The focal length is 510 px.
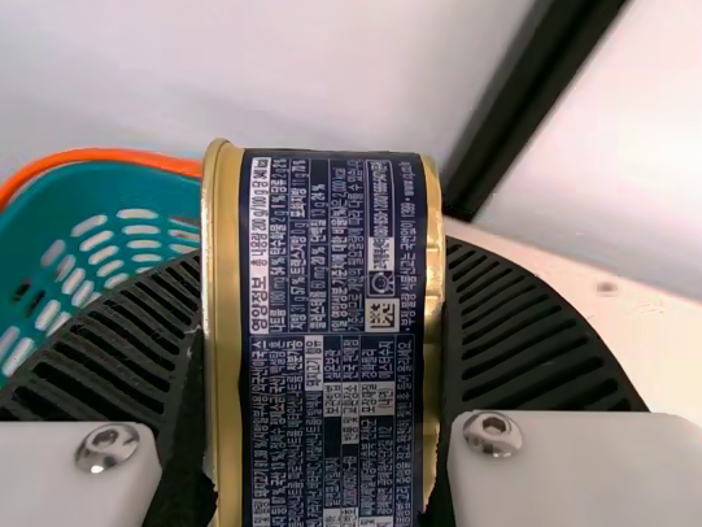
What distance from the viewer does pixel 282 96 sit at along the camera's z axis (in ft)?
1.399

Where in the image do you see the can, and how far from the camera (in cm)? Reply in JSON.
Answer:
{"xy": [328, 268], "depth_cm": 10.2}

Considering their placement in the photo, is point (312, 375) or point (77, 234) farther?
point (77, 234)

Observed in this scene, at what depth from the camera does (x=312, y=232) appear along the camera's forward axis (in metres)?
0.101

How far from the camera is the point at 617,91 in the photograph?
368mm

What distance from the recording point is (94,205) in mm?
338

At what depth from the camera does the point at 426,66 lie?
1.230 ft

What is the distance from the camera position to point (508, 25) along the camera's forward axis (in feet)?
1.101

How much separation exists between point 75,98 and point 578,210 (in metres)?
0.486

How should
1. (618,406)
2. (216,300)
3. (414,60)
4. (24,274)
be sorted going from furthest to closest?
(414,60) > (24,274) > (216,300) > (618,406)

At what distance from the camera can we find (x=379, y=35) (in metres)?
0.365

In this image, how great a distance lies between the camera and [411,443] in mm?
107

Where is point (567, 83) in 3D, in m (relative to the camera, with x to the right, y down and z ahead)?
(0.141, -0.117, 0.319)

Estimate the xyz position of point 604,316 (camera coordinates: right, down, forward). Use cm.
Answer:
(22.1, 4.6, 43.4)

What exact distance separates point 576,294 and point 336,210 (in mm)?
395

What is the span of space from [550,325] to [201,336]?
0.068 m

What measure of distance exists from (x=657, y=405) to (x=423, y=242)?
0.402 metres
